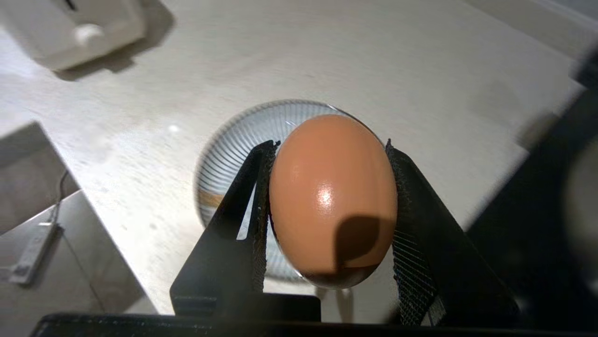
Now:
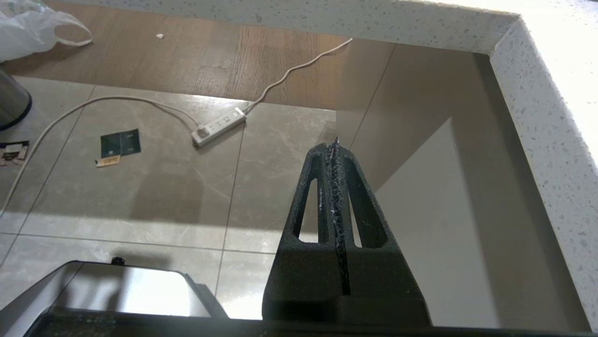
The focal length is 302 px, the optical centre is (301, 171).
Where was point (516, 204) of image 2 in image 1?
out of view
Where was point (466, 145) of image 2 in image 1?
out of view
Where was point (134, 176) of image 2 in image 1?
hidden
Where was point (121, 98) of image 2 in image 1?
hidden
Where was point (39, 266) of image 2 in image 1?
out of view
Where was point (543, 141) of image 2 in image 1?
out of view
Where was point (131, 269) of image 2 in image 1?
out of view
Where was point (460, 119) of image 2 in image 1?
out of view
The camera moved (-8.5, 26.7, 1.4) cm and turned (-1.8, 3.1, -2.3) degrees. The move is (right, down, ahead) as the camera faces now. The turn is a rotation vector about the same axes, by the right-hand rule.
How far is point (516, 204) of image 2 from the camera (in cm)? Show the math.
Match in image 1: out of view, so can't triangulate
Depth by eye ≈ 23.8 cm
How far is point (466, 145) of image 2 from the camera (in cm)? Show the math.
Match in image 1: out of view, so can't triangulate
Depth by eye ≈ 30.9 cm
